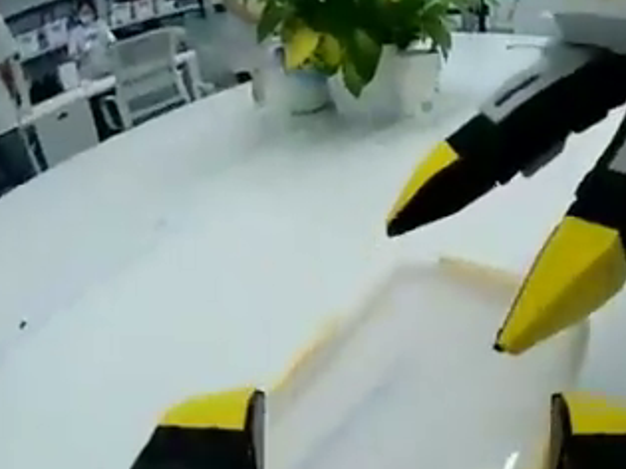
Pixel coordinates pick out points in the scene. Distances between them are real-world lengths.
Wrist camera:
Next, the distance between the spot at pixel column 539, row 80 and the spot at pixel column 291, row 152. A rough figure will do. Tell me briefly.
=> 464 mm or so.
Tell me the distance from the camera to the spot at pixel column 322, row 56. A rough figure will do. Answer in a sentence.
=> The camera is 536 mm from the spot at pixel column 322, row 56.
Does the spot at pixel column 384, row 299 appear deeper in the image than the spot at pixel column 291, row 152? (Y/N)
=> N.
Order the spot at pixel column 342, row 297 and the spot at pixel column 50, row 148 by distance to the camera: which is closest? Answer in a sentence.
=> The spot at pixel column 342, row 297 is nearer the lens.
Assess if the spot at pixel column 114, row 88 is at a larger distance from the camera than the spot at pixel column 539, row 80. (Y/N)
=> Y.
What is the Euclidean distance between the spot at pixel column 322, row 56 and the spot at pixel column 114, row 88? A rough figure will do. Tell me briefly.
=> Estimated: 2497 mm.
